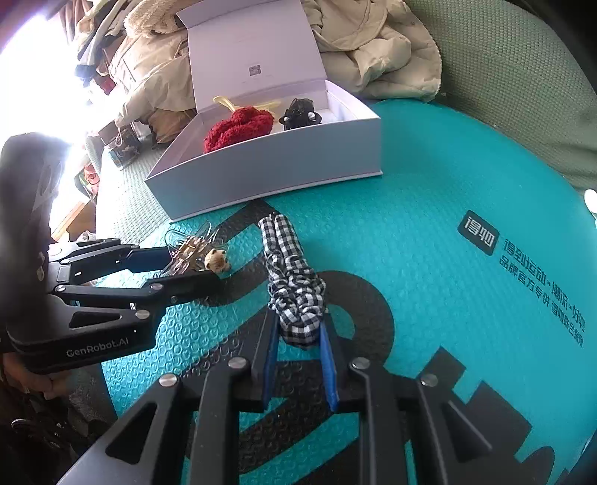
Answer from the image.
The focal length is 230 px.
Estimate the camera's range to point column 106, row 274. 13.0 cm
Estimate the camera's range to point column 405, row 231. 16.6 cm
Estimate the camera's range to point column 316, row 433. 10.2 cm
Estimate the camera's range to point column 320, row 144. 17.6 cm
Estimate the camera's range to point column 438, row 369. 10.7 cm
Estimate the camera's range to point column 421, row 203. 18.0 cm
